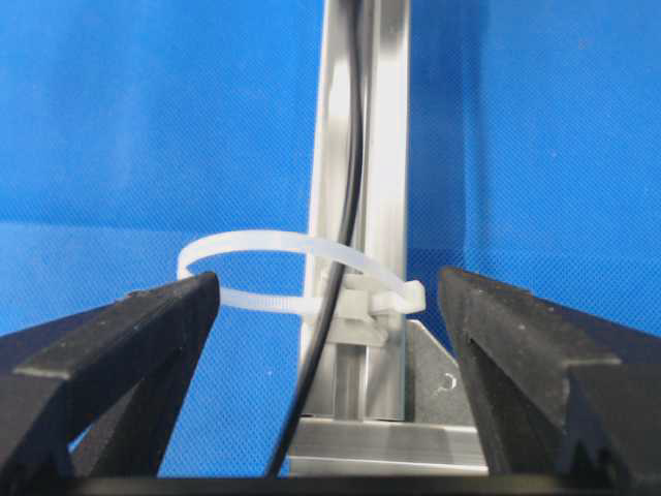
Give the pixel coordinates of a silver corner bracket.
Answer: (434, 382)
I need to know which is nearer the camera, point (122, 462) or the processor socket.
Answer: I can't find the processor socket in this picture.
